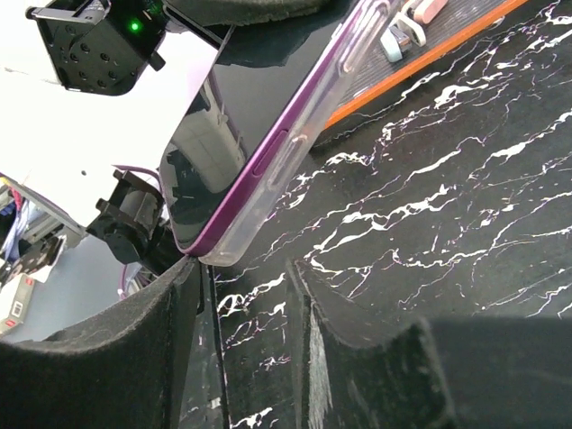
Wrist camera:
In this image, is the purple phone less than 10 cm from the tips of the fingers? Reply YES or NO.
YES
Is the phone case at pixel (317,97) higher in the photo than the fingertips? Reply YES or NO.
YES
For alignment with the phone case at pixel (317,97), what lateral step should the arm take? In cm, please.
right by 2.4 cm
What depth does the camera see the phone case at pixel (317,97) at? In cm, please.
10.9 cm
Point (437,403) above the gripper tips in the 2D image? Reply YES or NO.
NO
